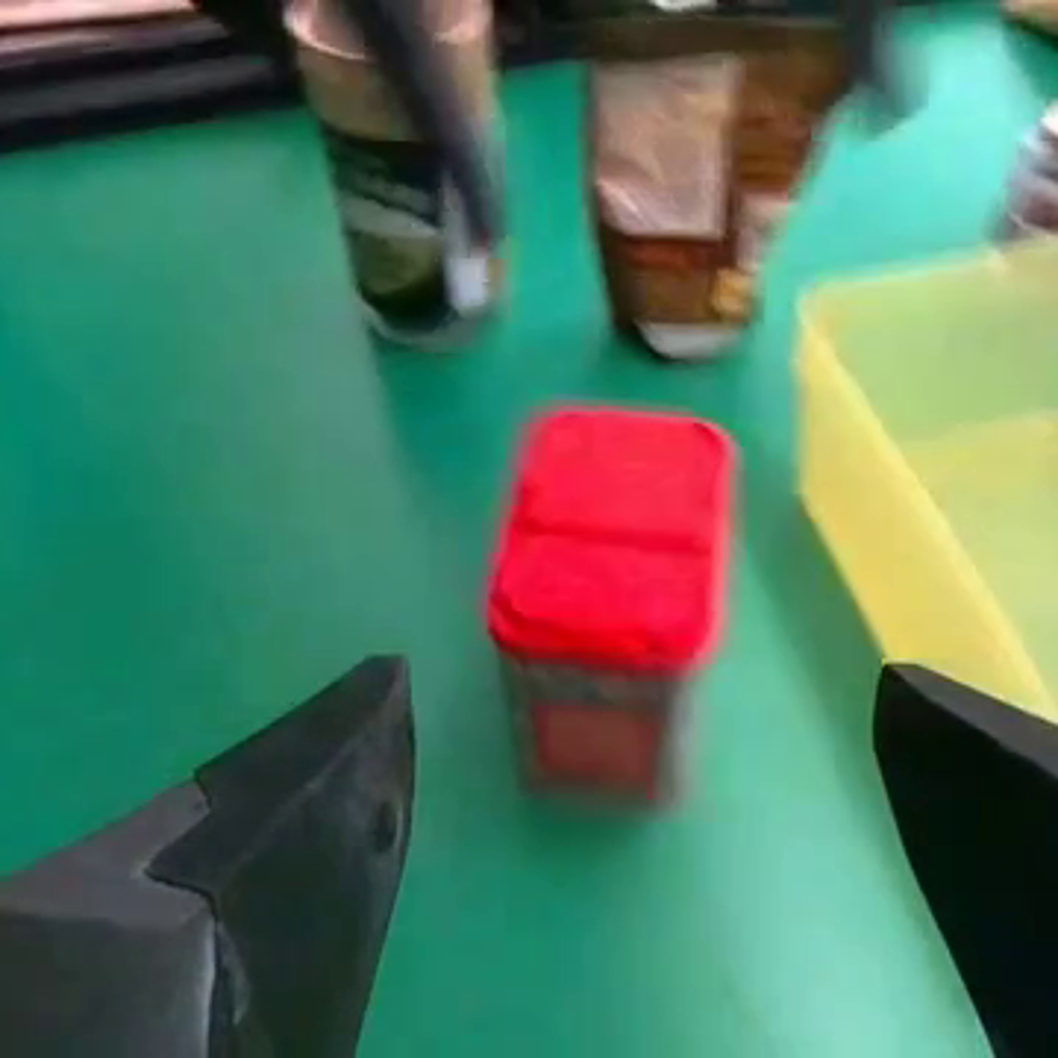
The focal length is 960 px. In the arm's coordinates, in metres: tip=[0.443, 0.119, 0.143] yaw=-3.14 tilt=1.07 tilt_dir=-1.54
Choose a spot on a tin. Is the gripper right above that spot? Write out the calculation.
Tin: pixel (609, 601)
Where the gripper would land: (652, 1036)
Offset right in the picture ≈ -0.006 m
Offset up in the picture ≈ 0.050 m
Picture right, in the arm's axes = (cos(yaw), sin(yaw)) = (cos(-3.14), sin(-3.14)) = (-1.000, -0.002)
Picture up, in the arm's axes = (-sin(yaw), cos(yaw)) = (0.002, -1.000)
Move = offset right × picture right + offset up × picture up = -0.006 × (-1.000, -0.002) + 0.050 × (0.002, -1.000) = (0.006, -0.050) m
Target = tip + move = (0.443, 0.119) + (0.006, -0.050) = (0.449, 0.069) m
Length of the move = √(0.006² + (-0.050)²) = 0.050 m
Lined up (within 0.02 m)? 0.050 ≥ 0.02, so no
